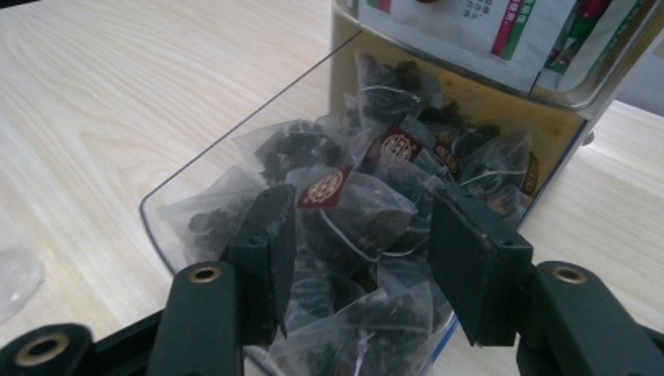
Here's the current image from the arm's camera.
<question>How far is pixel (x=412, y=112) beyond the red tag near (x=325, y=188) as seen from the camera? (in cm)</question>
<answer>5 cm</answer>
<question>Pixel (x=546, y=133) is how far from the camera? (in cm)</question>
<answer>16 cm</answer>
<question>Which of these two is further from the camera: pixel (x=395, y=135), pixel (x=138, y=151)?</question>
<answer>Pixel (x=138, y=151)</answer>
